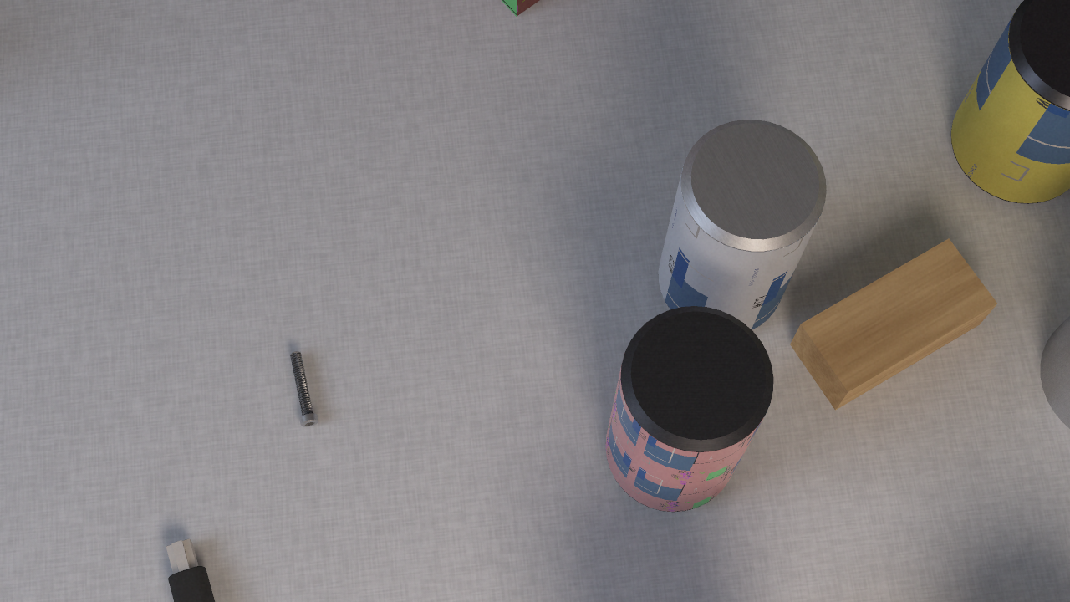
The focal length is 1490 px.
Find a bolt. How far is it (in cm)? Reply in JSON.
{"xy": [303, 391], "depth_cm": 75.4}
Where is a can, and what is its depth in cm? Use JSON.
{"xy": [741, 220], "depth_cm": 66.6}
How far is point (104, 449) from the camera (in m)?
0.750
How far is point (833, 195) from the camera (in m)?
0.805
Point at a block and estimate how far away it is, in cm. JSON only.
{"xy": [892, 323], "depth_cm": 74.6}
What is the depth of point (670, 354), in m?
0.643
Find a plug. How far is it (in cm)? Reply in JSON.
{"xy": [187, 574], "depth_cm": 71.4}
